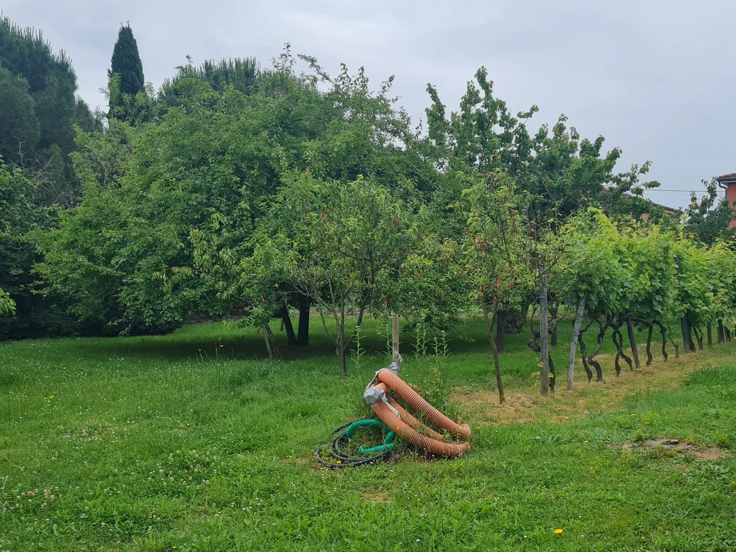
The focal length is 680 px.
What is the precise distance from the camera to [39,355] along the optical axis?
17.6 m

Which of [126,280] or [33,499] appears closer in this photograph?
[33,499]

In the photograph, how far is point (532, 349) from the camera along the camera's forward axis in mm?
14035

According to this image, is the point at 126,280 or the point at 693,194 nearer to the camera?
the point at 126,280

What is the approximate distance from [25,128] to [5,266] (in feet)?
41.4

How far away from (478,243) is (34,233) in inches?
572

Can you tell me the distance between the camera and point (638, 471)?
6.76m

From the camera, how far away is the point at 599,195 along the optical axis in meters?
23.2

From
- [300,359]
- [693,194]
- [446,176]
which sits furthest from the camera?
[693,194]

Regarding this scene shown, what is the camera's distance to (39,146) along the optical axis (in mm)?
34213

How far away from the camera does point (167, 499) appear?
21.5 ft

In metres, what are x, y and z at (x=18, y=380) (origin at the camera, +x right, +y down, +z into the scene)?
(-6.77, 2.04, 13.17)

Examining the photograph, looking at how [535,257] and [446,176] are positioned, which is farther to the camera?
[446,176]

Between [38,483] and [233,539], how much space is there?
275 centimetres

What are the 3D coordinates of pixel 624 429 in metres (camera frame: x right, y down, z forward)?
(3.28, 1.96, 8.48)

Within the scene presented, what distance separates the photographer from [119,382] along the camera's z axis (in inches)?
504

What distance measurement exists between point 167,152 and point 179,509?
13.4 m

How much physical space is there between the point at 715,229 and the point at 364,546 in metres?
27.5

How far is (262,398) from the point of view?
11011mm

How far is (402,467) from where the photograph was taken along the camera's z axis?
24.0ft

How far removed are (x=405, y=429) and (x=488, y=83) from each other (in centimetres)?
1851

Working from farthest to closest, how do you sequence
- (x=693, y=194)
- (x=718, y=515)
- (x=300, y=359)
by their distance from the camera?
(x=693, y=194) > (x=300, y=359) > (x=718, y=515)

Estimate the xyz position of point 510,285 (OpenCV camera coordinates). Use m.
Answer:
(2.35, 0.16, 11.17)
